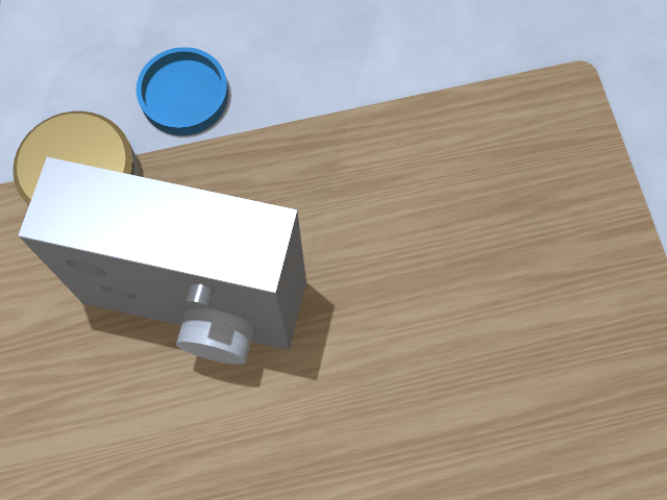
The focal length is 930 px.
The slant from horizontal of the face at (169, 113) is 0 degrees.
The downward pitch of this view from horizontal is 71 degrees.
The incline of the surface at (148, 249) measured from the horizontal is 0 degrees.
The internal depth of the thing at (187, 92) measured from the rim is 0.5 inches.
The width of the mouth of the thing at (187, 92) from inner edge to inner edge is 2.4 inches.
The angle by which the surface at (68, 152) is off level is 0 degrees.
